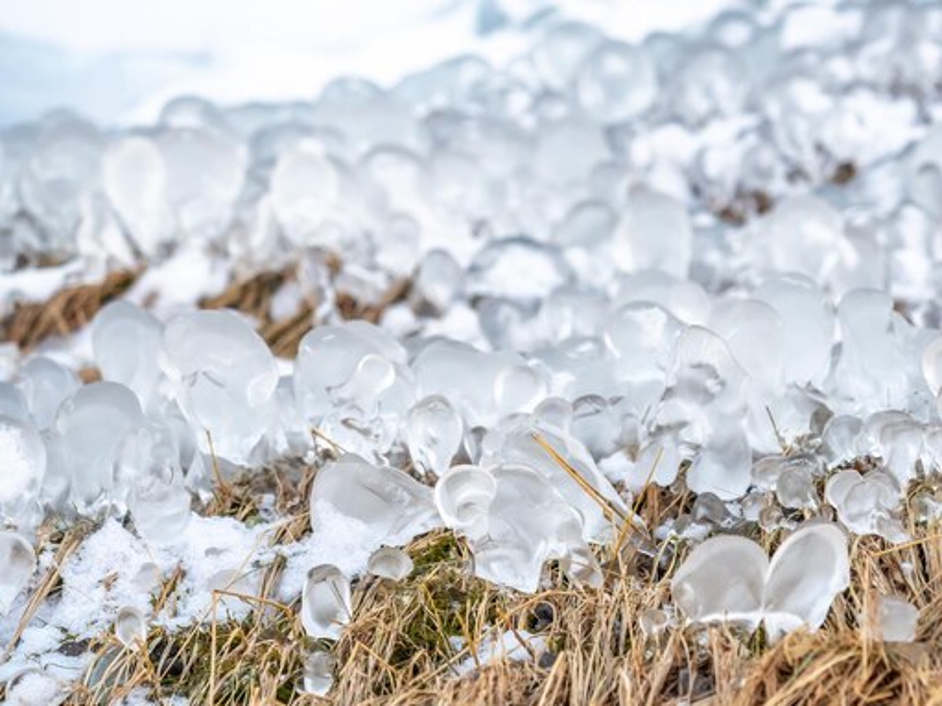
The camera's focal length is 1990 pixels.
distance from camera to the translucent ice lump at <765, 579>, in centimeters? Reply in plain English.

The camera is separated from the translucent ice lump at <765, 579> by 107.3 centimeters.

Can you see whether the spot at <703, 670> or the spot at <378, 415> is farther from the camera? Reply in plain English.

Of the spot at <703, 670> and the spot at <378, 415>, the one sitting further away is the spot at <378, 415>.

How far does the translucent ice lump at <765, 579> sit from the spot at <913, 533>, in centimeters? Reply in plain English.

From the spot at <913, 533> to the translucent ice lump at <765, 579> it is 11.4 centimeters.

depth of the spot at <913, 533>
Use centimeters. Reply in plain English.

The camera sees the spot at <913, 533> at a depth of 113.9 centimeters.

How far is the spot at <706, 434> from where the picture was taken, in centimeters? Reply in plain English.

Seen from the camera, the spot at <706, 434> lies at a depth of 123.0 centimeters.

